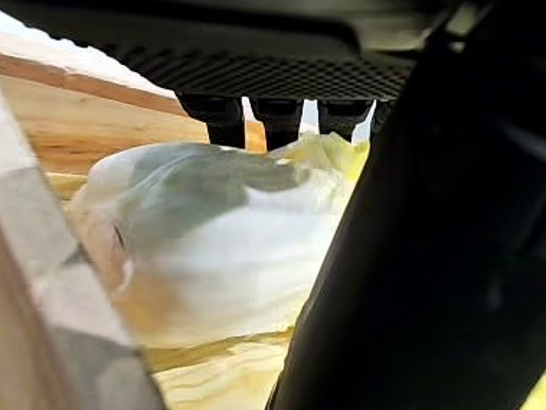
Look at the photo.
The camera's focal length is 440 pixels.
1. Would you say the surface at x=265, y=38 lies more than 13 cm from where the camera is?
Nope
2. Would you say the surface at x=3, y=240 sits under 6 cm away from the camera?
Nope
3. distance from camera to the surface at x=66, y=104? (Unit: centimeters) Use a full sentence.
In camera coordinates, the surface at x=66, y=104 has a depth of 18.0 cm.
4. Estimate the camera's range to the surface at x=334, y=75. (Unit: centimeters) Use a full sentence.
The picture puts the surface at x=334, y=75 at a depth of 7.5 cm.
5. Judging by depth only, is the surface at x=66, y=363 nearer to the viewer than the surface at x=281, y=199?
Yep
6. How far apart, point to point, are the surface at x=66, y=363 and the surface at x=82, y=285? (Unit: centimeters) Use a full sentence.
In the real scene, the surface at x=66, y=363 and the surface at x=82, y=285 are separated by 1.8 cm, point to point.
